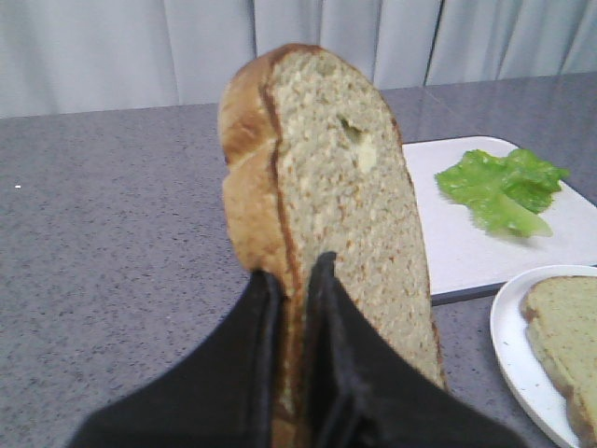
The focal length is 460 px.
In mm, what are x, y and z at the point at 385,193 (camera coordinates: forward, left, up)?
(167, -31, 4)

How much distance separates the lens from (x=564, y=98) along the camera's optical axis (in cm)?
73.1

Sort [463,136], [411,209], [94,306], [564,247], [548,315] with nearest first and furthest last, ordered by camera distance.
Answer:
1. [411,209]
2. [548,315]
3. [94,306]
4. [564,247]
5. [463,136]

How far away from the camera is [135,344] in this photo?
332 mm

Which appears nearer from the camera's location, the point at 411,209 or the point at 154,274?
the point at 411,209

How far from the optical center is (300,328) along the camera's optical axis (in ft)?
0.360

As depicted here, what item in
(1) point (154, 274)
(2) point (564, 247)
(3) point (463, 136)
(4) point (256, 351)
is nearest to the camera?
(4) point (256, 351)

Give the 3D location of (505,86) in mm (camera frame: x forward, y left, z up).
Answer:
(765, -341, 194)

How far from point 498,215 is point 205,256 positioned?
27.5 cm

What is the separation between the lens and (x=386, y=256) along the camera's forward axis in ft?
0.529

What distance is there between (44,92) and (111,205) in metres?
0.260

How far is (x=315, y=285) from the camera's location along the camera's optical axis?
0.362 feet

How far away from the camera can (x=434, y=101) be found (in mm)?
709

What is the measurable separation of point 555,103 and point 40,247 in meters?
0.722

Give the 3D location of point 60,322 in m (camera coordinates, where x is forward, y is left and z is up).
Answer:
(0.346, 0.179, -0.089)

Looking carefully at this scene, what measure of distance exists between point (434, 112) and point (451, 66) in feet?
0.429

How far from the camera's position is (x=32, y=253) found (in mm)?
407

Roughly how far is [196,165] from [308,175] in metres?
0.430

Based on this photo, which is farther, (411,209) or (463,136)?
(463,136)

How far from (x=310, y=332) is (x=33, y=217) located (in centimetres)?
43.1

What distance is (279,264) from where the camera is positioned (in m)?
0.111

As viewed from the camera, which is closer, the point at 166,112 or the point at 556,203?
the point at 556,203

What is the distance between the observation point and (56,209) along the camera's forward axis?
1.506 ft
